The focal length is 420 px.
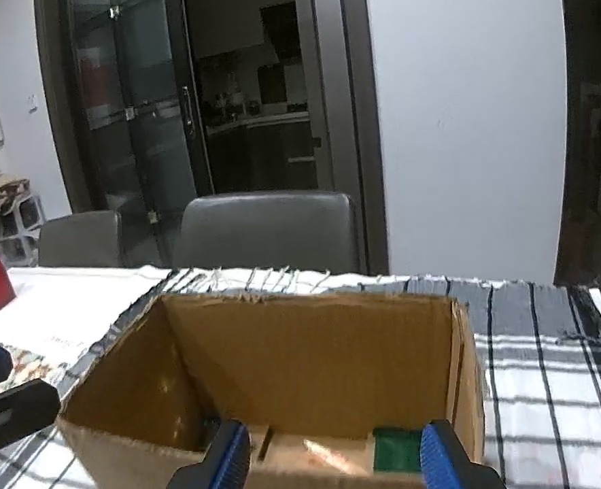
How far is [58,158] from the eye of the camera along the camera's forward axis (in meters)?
1.83

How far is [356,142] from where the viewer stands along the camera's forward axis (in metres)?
1.41

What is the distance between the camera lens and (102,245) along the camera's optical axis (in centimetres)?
88.8

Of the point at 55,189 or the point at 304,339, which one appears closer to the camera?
the point at 304,339

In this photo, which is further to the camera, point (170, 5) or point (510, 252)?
point (170, 5)

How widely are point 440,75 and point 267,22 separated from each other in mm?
2693

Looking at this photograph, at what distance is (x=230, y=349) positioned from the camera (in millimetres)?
323

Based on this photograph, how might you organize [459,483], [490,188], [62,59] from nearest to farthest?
[459,483], [490,188], [62,59]

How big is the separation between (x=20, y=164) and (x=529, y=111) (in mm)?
2414

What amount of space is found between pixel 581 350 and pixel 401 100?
3.302ft

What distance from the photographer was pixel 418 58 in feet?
3.78

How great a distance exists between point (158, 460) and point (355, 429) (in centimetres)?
19.9

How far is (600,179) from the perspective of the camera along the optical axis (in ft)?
8.64

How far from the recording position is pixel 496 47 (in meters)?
1.05

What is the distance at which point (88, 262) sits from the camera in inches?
35.75

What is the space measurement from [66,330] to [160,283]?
0.20 metres

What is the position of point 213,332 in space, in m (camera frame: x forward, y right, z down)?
(0.320, -0.069, 0.068)

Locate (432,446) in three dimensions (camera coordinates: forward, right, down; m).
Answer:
(0.098, 0.035, 0.053)

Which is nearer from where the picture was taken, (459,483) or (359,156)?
(459,483)

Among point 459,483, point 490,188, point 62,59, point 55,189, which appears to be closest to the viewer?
point 459,483

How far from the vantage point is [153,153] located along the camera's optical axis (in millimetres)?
1782

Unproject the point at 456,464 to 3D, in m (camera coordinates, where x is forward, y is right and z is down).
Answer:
(0.085, 0.037, 0.051)

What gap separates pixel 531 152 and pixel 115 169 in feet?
5.79
